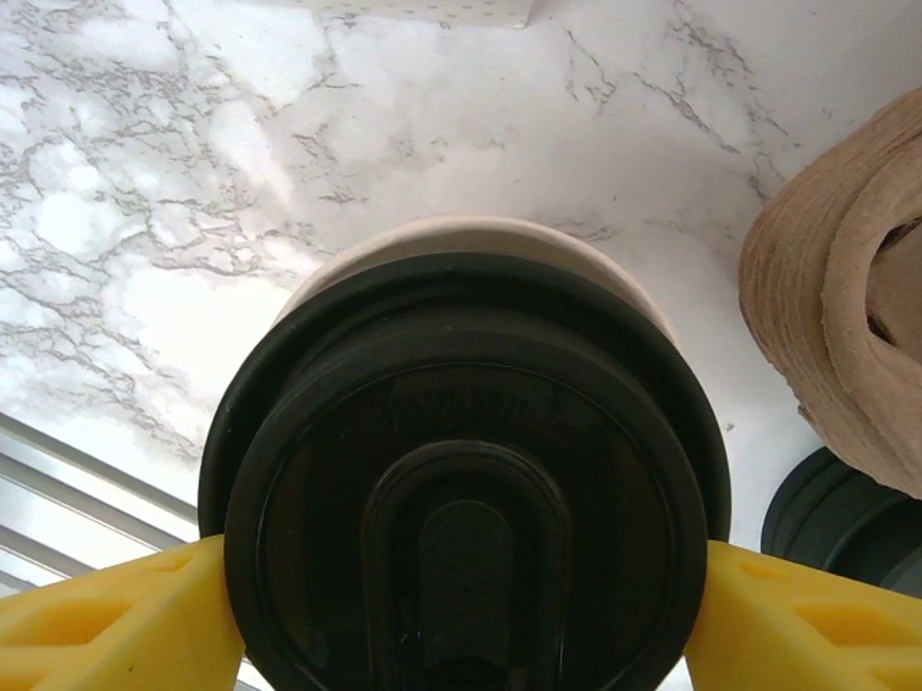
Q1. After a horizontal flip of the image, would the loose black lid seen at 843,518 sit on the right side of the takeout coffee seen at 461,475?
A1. no

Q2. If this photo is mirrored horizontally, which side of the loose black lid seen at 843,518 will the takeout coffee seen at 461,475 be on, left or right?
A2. right

